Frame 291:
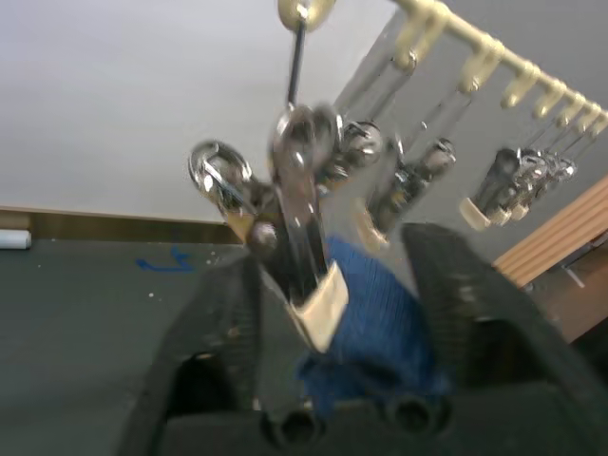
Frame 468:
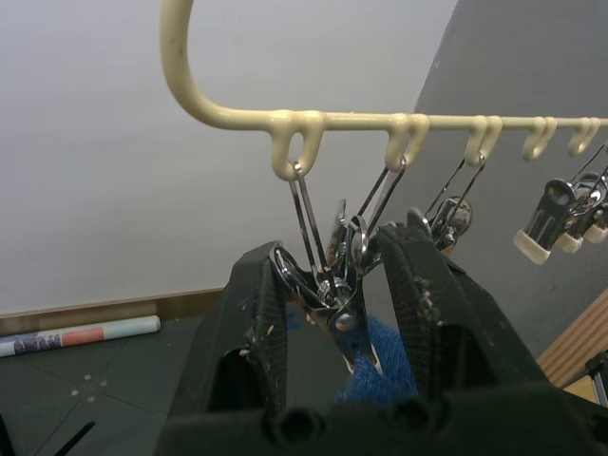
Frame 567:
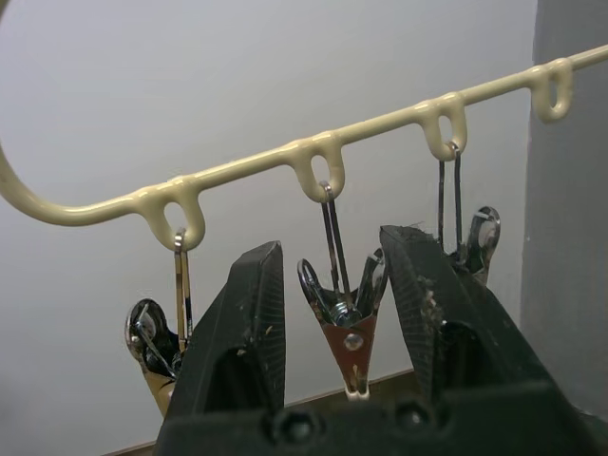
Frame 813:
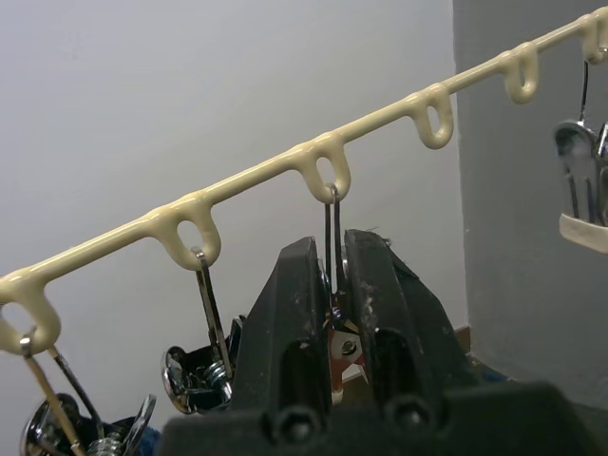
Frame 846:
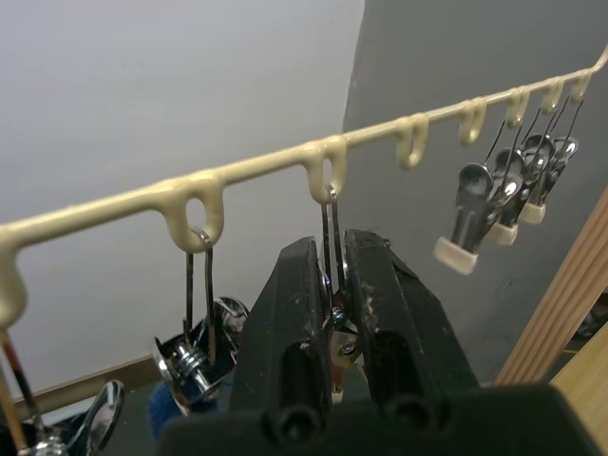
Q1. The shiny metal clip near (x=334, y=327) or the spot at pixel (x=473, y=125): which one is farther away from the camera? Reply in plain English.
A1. The spot at pixel (x=473, y=125) is further away.

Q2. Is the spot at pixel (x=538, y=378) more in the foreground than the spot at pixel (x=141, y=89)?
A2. yep

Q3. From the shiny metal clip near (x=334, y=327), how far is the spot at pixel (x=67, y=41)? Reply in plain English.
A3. The distance is about 71 cm.

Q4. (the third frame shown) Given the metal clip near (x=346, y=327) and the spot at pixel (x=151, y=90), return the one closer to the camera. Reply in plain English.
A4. The metal clip near (x=346, y=327) is nearer.

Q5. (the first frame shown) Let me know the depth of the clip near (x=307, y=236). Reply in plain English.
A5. About 10 cm from the camera.

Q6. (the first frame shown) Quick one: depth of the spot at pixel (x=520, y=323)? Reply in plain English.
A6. Looks like 7 cm.

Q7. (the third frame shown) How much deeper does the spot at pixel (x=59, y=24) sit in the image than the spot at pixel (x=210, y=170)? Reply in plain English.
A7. Roughly 53 cm.

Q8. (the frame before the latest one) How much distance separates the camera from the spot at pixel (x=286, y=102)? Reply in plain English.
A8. The spot at pixel (x=286, y=102) sits about 77 cm away.

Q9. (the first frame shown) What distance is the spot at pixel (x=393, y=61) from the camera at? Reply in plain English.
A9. I'd say 16 cm.

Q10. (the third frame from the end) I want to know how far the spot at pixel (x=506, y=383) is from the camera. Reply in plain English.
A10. About 6 cm.

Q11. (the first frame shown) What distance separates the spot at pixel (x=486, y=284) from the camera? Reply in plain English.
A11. That's 8 cm.

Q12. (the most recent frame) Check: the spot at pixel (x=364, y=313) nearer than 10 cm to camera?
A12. yep

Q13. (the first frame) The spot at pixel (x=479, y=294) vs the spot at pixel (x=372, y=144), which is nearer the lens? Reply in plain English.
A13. Going with the spot at pixel (x=479, y=294).

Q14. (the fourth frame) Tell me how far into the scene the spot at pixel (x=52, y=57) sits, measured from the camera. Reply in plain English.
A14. Estimated at 62 cm.

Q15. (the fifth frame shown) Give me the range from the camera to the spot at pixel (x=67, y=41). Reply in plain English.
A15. I'd say 59 cm.

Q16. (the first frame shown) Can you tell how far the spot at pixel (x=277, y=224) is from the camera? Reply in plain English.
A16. Looks like 10 cm.

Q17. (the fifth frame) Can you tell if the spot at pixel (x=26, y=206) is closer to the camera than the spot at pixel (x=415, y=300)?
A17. nope

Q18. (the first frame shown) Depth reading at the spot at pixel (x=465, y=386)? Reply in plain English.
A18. That's 7 cm.

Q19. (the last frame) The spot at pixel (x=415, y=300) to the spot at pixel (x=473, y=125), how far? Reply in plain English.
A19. Straight line: 10 cm.

